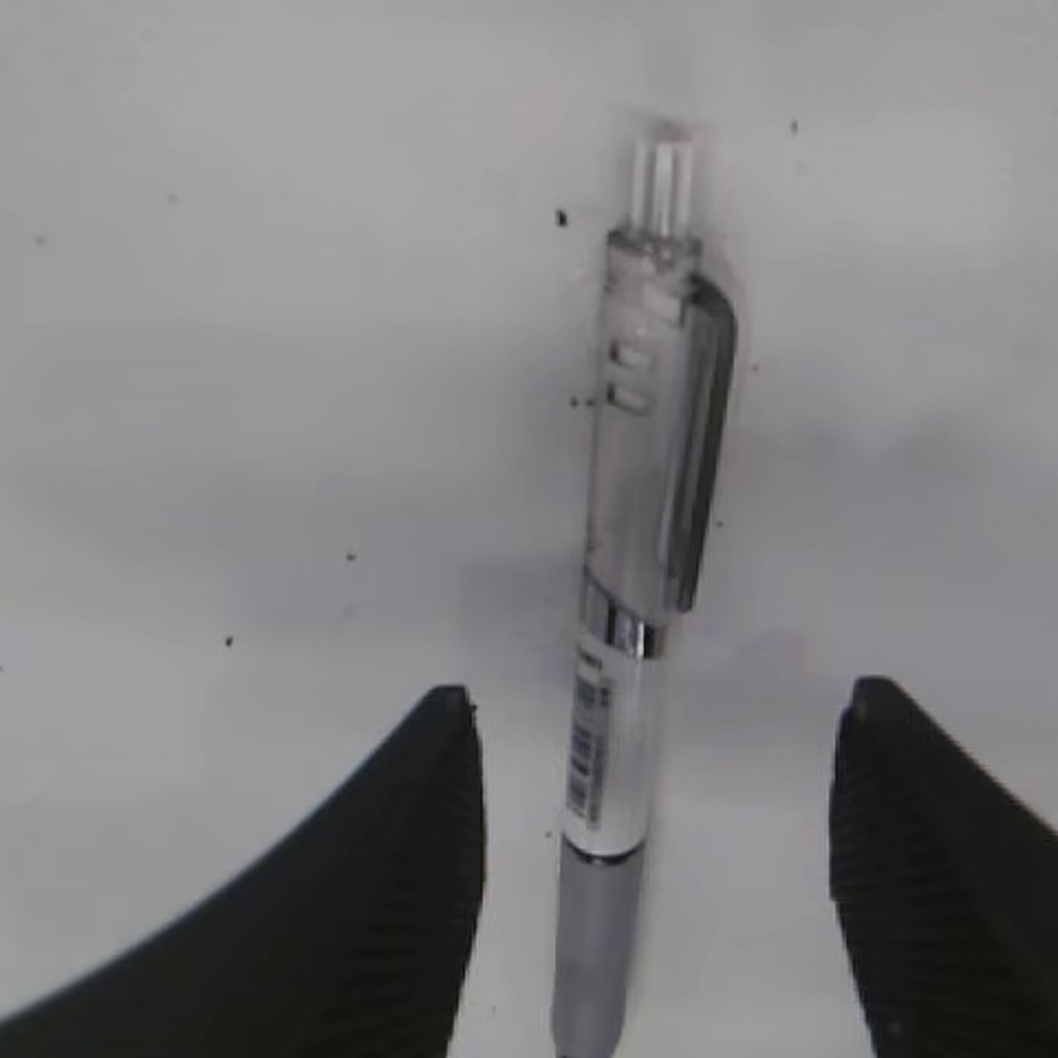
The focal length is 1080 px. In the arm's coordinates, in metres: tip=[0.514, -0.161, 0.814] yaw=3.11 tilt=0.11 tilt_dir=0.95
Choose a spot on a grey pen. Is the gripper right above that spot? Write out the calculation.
Grey pen: pixel (668, 325)
Spot straight below the gripper: (655, 630)
Offset right in the image ≈ 0.001 m
Offset up in the image ≈ 0.039 m
Image right, in the arm's axes = (cos(yaw), sin(yaw)) = (cos(3.11), sin(3.11)) = (-1.000, 0.032)
Image up, in the arm's axes = (-sin(yaw), cos(yaw)) = (-0.032, -1.000)
Move = offset right × image right + offset up × image up = 0.001 × (-1.000, 0.032) + 0.039 × (-0.032, -1.000) = (-0.002, -0.039) m
Target = tip + move = (0.514, -0.161) + (-0.002, -0.039) = (0.512, -0.200) m
Distance to move = √((-0.002)² + (-0.039)²) = 0.039 m
Lined up (within 0.02 m)? 0.039 ≥ 0.02, so no
